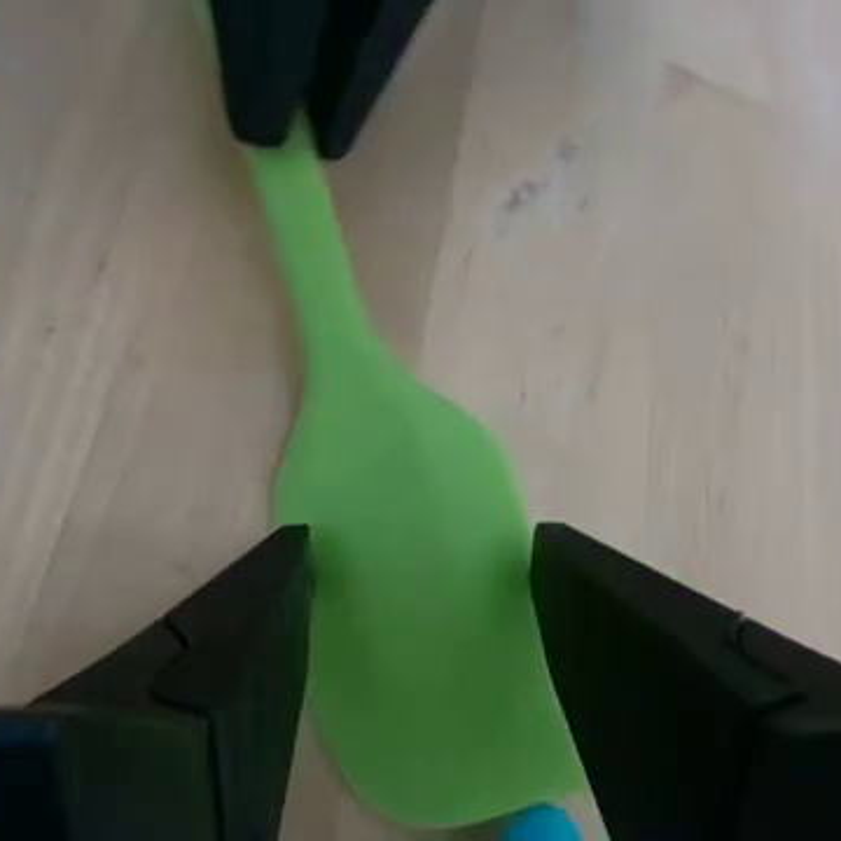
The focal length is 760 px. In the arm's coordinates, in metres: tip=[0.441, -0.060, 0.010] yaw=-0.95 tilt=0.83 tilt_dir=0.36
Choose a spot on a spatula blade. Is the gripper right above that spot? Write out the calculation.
Spatula blade: pixel (398, 561)
Going straight down, the gripper lands at: (402, 568)
Gap right in the image ≈ 0.000 m
Gap up in the image ≈ 0.001 m
Image right, in the arm's axes = (cos(yaw), sin(yaw)) = (cos(-0.95), sin(-0.95)) = (0.582, -0.813)
Image up, in the arm's axes = (-sin(yaw), cos(yaw)) = (0.813, 0.582)
Move = gap right × image right + gap up × image up = 0.000 × (0.582, -0.813) + 0.001 × (0.813, 0.582) = (0.001, 0.001) m
Goal = tip + move = (0.441, -0.060) + (0.001, 0.001) = (0.442, -0.059) m
Distance to move = √(0.001² + 0.001²) = 0.001 m
Lined up (within 0.02 m)? 0.001 < 0.02, so yes
